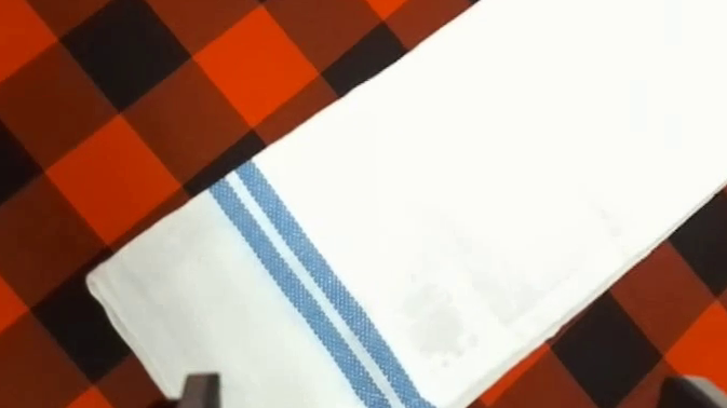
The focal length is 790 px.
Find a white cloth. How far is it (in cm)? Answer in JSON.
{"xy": [543, 184], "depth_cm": 35.8}
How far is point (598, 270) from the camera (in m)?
0.358
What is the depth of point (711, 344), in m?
0.365
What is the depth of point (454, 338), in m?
0.343
